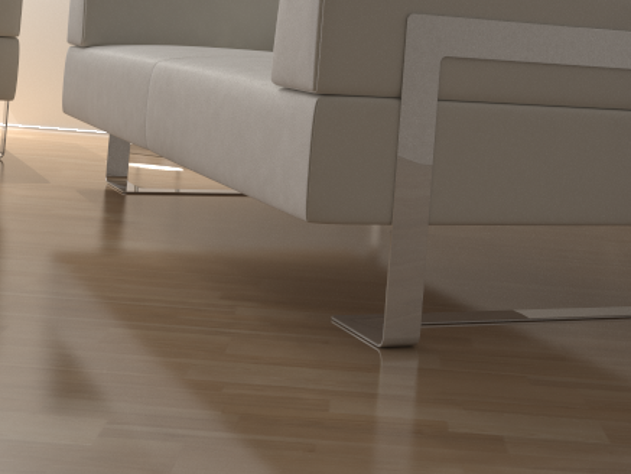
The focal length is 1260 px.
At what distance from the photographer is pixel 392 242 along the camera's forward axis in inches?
75.7

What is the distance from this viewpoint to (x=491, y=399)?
1.73 metres

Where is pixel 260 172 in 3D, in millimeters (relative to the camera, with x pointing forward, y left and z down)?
(2025, 87, -102)

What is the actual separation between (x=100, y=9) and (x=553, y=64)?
64.0 inches

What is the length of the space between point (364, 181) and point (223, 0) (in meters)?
1.64

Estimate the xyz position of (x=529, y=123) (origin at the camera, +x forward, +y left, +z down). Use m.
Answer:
(1.98, -0.34, -0.18)

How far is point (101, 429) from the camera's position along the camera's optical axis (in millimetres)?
1513

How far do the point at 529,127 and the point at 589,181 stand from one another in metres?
0.15

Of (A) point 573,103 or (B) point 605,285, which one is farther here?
(B) point 605,285

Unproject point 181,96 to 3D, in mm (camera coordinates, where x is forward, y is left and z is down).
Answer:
(2425, 257, -268)

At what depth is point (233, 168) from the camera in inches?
84.4

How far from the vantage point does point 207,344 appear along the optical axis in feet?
6.28

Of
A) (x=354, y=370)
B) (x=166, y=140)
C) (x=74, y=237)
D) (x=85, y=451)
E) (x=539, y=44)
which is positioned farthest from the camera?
(x=74, y=237)

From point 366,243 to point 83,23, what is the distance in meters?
0.99

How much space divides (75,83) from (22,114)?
68.1 inches

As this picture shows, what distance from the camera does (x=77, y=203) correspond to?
10.4ft

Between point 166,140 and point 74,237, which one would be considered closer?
point 166,140

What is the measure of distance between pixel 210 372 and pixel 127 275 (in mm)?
627

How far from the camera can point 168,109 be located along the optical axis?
8.20 feet

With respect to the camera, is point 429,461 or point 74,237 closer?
point 429,461

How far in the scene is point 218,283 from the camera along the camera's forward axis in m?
2.34

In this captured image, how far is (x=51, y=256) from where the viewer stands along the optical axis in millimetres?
2481

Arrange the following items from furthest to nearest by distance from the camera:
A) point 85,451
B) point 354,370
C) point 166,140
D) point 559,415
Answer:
point 166,140, point 354,370, point 559,415, point 85,451
